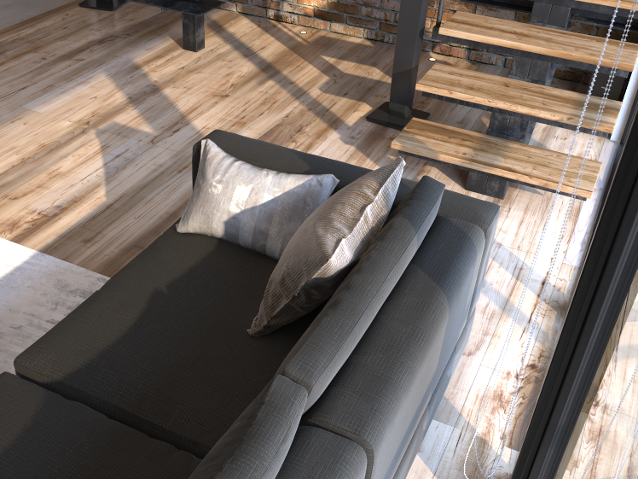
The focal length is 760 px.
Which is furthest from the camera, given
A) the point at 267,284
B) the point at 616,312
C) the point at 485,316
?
the point at 485,316

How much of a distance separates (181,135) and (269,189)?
5.42 feet

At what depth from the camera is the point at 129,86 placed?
167 inches

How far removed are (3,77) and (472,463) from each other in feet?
11.2

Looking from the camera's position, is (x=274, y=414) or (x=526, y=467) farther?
(x=526, y=467)

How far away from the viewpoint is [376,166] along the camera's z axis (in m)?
3.65

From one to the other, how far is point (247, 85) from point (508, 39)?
1.50 metres

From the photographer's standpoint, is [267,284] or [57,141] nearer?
[267,284]

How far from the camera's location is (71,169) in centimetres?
343

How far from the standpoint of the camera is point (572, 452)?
41.7 inches

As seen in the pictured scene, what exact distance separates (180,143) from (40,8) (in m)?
2.93

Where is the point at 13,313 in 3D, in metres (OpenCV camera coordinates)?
(-1.06, 0.26, 2.57)

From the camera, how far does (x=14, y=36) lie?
4773 mm

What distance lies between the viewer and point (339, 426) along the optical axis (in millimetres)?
1509

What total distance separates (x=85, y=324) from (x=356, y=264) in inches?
29.7

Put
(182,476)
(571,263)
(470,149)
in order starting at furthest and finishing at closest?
(470,149), (571,263), (182,476)

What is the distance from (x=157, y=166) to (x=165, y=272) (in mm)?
1404

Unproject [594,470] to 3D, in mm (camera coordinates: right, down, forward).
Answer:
(269, 226, 747)

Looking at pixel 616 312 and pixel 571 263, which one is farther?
pixel 571 263

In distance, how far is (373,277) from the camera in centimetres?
177

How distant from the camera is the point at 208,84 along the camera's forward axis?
14.2 feet

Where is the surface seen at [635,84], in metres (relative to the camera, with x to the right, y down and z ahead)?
(1.57, -0.77, 3.87)

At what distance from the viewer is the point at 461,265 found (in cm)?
201
